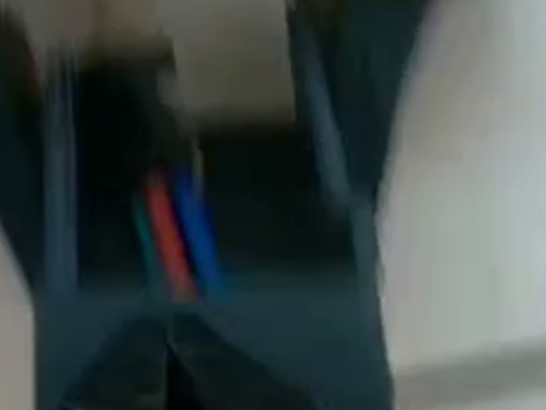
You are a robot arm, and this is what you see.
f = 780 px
real distance pixel column 532, row 339 to the channel seen at column 170, row 234 - 0.069 m.
sensor-to-channel seen at column 170, row 234 distance - 0.117 m.
pixel column 273, row 230 z distance from camera - 0.121 m.
lens-to-pixel column 478, row 184 distance - 0.154 m.
point-to-point distance pixel column 478, row 184–pixel column 273, row 230 - 0.050 m.
depth to pixel column 532, row 339 - 0.147 m.
more distant: pixel column 454, row 58 or pixel column 363, row 225 - Pixel column 454, row 58.
